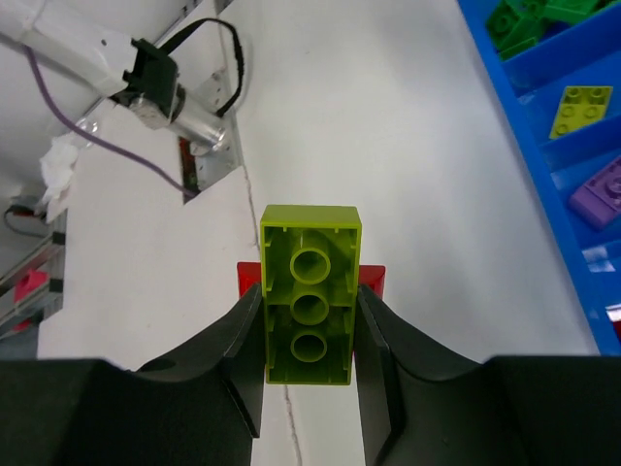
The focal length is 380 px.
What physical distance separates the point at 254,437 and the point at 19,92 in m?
1.081

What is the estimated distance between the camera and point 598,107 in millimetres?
296

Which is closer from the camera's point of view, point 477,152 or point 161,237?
point 477,152

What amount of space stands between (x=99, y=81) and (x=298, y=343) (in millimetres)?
445

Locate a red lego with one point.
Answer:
(374, 282)

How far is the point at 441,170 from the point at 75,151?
0.858 m

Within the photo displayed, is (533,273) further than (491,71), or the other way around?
(533,273)

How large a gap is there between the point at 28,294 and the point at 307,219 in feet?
3.027

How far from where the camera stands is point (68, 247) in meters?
0.798

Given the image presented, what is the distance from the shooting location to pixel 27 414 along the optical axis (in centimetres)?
3.1

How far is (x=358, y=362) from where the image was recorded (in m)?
0.127

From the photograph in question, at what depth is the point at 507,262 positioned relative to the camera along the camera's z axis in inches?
12.95

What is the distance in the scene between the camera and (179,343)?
53.3 centimetres

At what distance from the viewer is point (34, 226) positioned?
1229 mm

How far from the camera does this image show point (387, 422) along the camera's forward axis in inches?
3.04

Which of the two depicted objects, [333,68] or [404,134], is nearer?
[404,134]

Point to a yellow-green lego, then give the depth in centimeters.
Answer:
(310, 291), 12.7 centimeters

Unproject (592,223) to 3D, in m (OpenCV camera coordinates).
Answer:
(0.211, -0.011, 0.289)

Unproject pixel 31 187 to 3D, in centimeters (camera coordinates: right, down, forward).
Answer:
(-87.4, -15.2, 115.4)
